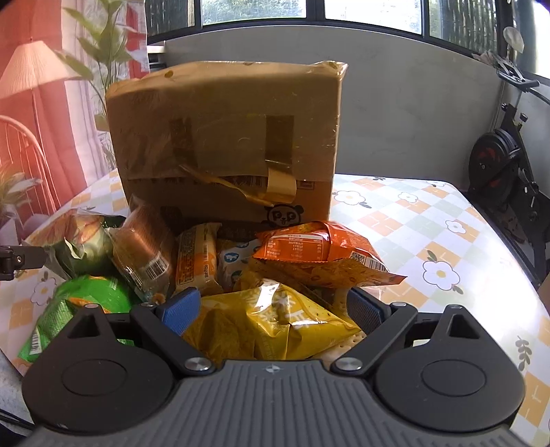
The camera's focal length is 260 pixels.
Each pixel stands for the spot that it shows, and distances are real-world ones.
Operator: Based on this photo, what's the distance between the point at <85, 216> and the point at <375, 149>? Round it.
Robot: 159 centimeters
Operator: camera to the point at <85, 216> distance pls
Round it.
Robot: 23 centimeters
Operator: Seen from the camera, which is farther off, the point at <112, 194> or the point at <433, 82>?
Robot: The point at <433, 82>
Operator: How far does the camera sit from the point at <492, 188>? Round it.
Robot: 110 centimeters
Operator: Which is at a greater distance from the camera, the point at <344, 251> or the point at <363, 162>?
Robot: The point at <363, 162>
Operator: i need the depth for the point at <375, 149>
Round it.
Robot: 149 centimeters
Operator: Now find how far the point at <433, 82> is from the point at <492, 188>. Round it.
Robot: 73 centimeters
